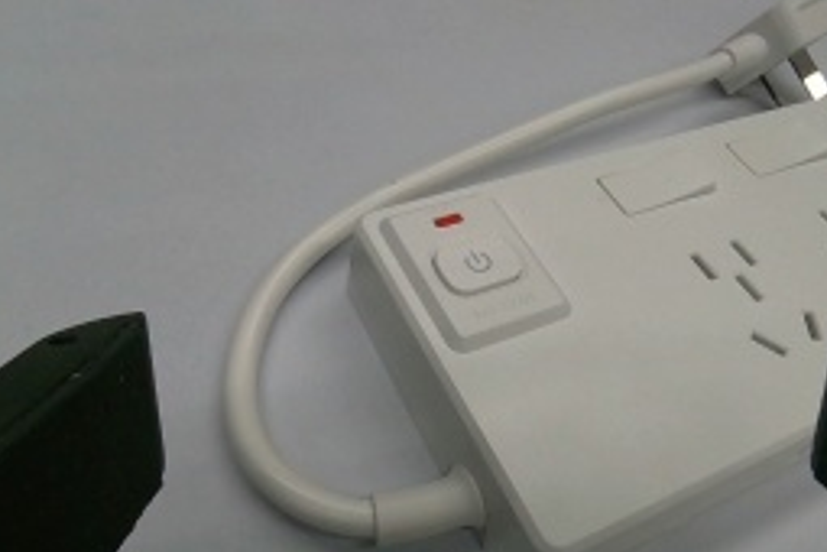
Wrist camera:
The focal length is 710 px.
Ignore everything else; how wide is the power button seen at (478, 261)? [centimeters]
1.8 centimetres.

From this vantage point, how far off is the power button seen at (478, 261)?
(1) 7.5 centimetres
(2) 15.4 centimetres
(2)

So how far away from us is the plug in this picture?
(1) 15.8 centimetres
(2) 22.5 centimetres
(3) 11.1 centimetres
(2)

